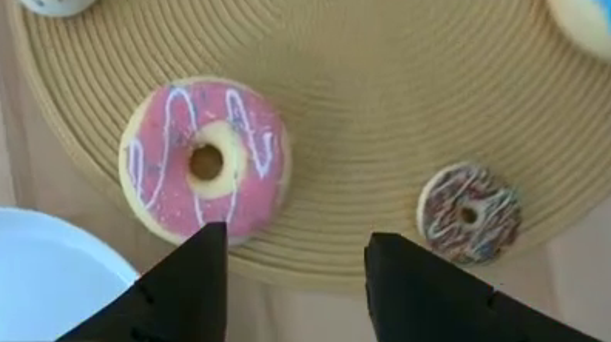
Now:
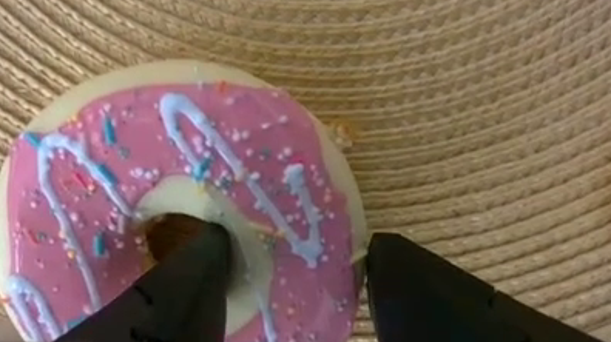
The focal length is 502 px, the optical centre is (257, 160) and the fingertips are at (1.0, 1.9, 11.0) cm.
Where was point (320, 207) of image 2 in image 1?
[272, 154]
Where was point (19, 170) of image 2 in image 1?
[159, 96]
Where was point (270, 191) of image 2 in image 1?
[256, 140]
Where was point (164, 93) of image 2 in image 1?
[230, 87]
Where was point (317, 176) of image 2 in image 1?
[276, 141]
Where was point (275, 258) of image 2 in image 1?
[248, 169]
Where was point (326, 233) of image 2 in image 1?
[272, 166]
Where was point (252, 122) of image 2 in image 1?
[259, 111]
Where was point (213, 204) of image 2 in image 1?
[231, 137]
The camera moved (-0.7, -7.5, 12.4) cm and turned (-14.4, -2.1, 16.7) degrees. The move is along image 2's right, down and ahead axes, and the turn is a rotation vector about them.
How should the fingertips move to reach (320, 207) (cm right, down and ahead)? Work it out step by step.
In image 1: (272, 154)
Lens distortion: small
With the camera's turn undone = (272, 154) rotated by (14.4, 2.1, -16.7) degrees = (270, 19)
Disparity in y = 19 - 207 = -188 px
Pixels from centre = 19 - 160 = -141 px
Depth = (focal length × move down - pixels from centre × move ahead) / disparity = (502 × (-7.5) - (-141) × 12.4) / (-188) = (-3765 - (-1748.4)) / (-188) = -2016.6 / (-188) = 10.7 cm
Right of the camera = (x - centre x) × depth / focal length = (320 - 257) × 10.7 / 502 = 1.3 cm
Down from the camera = (y - centre y) × depth / focal length = (207 - 160) × 10.7 / 502 = 1.0 cm
Offset = (right, down, depth) - fingertips = (1.3, 1.0, 10.7) - (1.0, 1.9, 11.0) = (0.3, -0.9, -0.3) cm
Between the fingers? yes
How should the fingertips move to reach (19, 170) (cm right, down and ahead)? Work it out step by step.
In image 1: (159, 96)
Lens distortion: small
With the camera's turn undone = (159, 96) rotated by (14.4, 2.1, -16.7) degrees = (139, -6)
Disparity in y = -6 - 170 = -176 px
Pixels from centre = -6 - 160 = -166 px
Depth = (focal length × move down - pixels from centre × move ahead) / disparity = (502 × (-7.5) - (-166) × 12.4) / (-176) = (-3765 - (-2058.4)) / (-176) = -1706.6 / (-176) = 9.7 cm
Right of the camera = (x - centre x) × depth / focal length = (19 - 257) × 9.7 / 502 = -4.6 cm
Down from the camera = (y - centre y) × depth / focal length = (170 - 160) × 9.7 / 502 = 0.2 cm
Offset = (right, down, depth) - fingertips = (-4.6, 0.2, 9.7) - (1.0, 1.9, 11.0) = (-5.6, -1.7, -1.3) cm
Between the fingers? no
